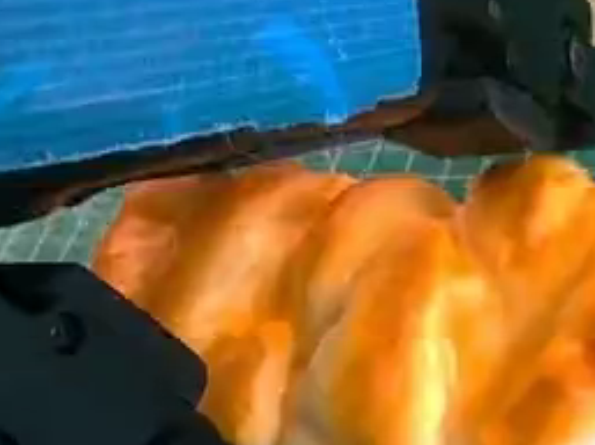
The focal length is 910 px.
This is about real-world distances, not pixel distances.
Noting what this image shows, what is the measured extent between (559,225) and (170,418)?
65 millimetres

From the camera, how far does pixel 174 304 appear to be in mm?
148

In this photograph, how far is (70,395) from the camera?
0.284ft

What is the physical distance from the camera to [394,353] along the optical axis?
12.8cm

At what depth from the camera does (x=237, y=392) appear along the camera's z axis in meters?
0.14

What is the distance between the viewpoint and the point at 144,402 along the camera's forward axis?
0.304 feet

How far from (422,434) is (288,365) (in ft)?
0.08

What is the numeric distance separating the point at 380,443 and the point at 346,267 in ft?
0.09

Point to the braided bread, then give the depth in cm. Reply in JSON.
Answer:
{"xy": [434, 344], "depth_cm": 12.7}

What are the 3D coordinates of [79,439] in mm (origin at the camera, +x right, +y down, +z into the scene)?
(-20, 20, 87)

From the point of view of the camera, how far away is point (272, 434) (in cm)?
13.7

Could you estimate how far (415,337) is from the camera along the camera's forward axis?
0.13 m

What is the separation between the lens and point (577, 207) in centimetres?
13.0

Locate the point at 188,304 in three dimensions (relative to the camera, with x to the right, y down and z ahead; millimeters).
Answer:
(-17, 13, 147)
